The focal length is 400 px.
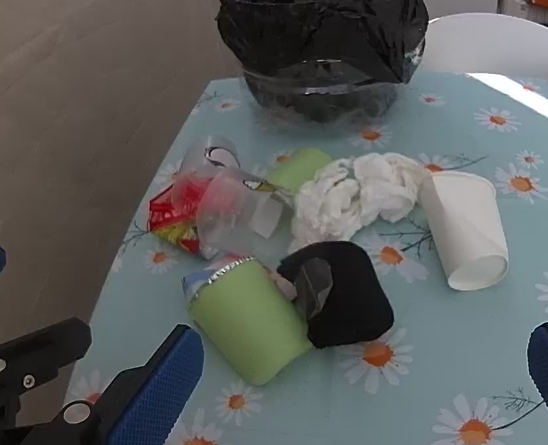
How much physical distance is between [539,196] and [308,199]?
254 mm

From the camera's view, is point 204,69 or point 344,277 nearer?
point 344,277

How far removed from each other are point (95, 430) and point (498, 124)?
1.805 ft

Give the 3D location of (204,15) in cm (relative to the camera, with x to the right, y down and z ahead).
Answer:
(-23.0, -60.2, 107.3)

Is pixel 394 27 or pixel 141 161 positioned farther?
pixel 141 161

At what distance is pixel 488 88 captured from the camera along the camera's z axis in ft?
1.761

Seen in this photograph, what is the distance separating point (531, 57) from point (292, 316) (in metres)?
0.633

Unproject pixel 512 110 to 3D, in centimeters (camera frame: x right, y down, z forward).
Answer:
(33.7, -16.4, 48.9)

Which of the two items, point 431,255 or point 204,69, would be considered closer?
point 431,255

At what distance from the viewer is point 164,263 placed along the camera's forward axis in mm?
397

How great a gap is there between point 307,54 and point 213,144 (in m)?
0.134

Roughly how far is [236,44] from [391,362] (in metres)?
0.372

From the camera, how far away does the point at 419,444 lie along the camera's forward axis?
0.236 metres

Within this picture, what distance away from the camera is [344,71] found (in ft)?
1.329

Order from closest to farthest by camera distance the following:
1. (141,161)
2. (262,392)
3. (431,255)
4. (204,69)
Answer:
(262,392) < (431,255) < (141,161) < (204,69)

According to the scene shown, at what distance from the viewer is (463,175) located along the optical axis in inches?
12.63

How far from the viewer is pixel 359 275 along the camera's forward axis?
0.937ft

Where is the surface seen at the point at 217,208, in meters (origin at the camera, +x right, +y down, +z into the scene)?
(-0.052, -0.013, 0.372)

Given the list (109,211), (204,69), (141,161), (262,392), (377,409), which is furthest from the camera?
(204,69)

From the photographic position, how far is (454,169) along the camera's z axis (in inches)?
16.56

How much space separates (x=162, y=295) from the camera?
1.215ft

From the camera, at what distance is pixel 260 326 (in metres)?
0.284

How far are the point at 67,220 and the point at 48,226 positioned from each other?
5.0 centimetres
